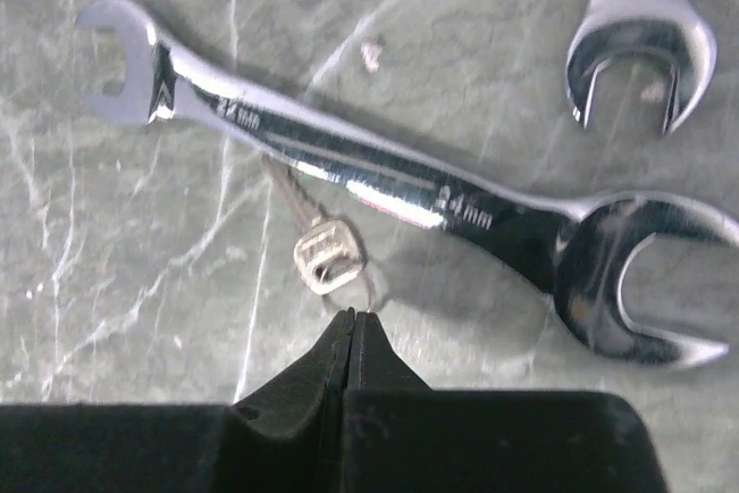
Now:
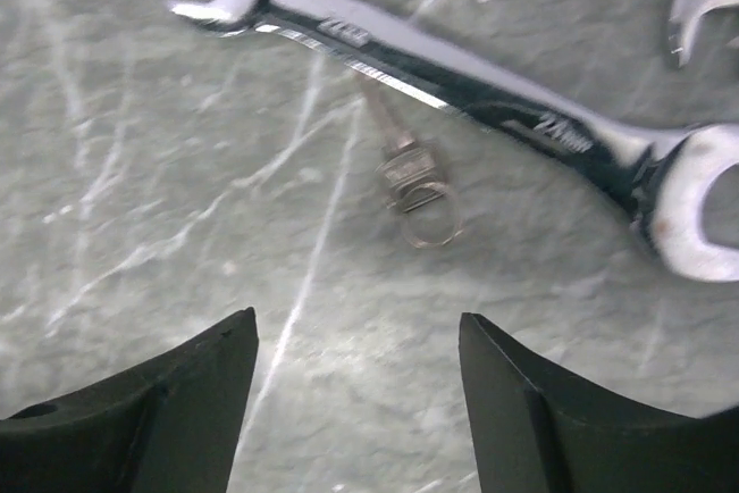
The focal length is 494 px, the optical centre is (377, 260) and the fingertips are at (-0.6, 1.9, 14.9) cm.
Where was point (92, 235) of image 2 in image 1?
[64, 310]
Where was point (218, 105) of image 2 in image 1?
[148, 187]
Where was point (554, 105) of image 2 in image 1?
[451, 179]
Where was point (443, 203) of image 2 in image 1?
[361, 280]
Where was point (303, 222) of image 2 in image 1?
[236, 298]
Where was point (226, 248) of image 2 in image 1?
[173, 323]
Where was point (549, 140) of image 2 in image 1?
[452, 216]
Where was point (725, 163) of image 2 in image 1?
[645, 236]
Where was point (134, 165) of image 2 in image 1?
[87, 246]
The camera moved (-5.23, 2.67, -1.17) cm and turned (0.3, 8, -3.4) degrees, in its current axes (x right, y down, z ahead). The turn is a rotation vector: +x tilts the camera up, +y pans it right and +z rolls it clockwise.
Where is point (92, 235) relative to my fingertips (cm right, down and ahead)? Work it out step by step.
In image 1: (64, 310)
Lens distortion: small
Corrected for the turn = (64, 310) rotated by (-0.3, -8, 3.4) degrees = (-46, 295)
Shift in x = -46 - 92 = -138 px
Pixels from centre = -46 - 377 = -423 px
Depth = (focal length * move right - pixels from centre * move ahead) / shift = (494 * (-5.23) - (-423) * (-1.17)) / (-138) = (-2583.62 - 494.91) / (-138) = -3078.53 / (-138) = 22.3 cm
Right of the camera = (x - centre x) * depth / focal length = (92 - 377) * 22.3 / 494 = -12.9 cm
Down from the camera = (y - centre y) * depth / focal length = (235 - 260) * 22.3 / 494 = -1.1 cm
From the fingertips = (right, down, depth) - fingertips = (-12.9, -1.1, 22.3) - (-0.6, 1.9, 14.9) = (-12.3, -3.0, 7.4) cm
Would the fingertips close on that exact spot? no
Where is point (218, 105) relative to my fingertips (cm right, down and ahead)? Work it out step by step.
In image 1: (148, 187)
Lens distortion: small
Corrected for the turn = (148, 187) rotated by (-0.3, -8, 3.4) degrees = (63, 167)
Shift in x = 63 - 218 = -155 px
Pixels from centre = 63 - 377 = -314 px
Depth = (focal length * move right - pixels from centre * move ahead) / shift = (494 * (-5.23) - (-314) * (-1.17)) / (-155) = (-2583.62 - 367.38) / (-155) = -2951 / (-155) = 19.0 cm
Right of the camera = (x - centre x) * depth / focal length = (218 - 377) * 19.0 / 494 = -6.1 cm
Down from the camera = (y - centre y) * depth / focal length = (105 - 260) * 19.0 / 494 = -6.0 cm
From the fingertips = (right, down, depth) - fingertips = (-6.1, -6.0, 19.0) - (-0.6, 1.9, 14.9) = (-5.5, -7.9, 4.1) cm
Would the fingertips close on that exact spot? no
